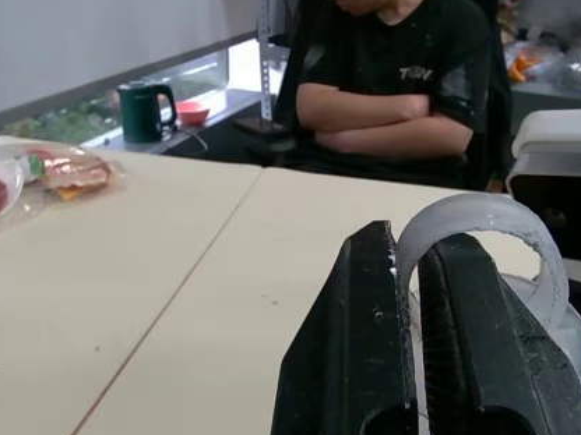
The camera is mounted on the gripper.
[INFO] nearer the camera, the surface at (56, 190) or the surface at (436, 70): The surface at (56, 190).
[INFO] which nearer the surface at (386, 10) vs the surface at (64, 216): The surface at (64, 216).
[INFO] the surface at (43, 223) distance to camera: 58.7 cm.
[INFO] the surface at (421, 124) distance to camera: 109.9 cm.
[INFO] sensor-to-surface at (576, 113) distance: 15.8 cm.
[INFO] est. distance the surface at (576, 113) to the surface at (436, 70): 100.7 cm.
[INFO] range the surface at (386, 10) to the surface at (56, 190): 79.0 cm.
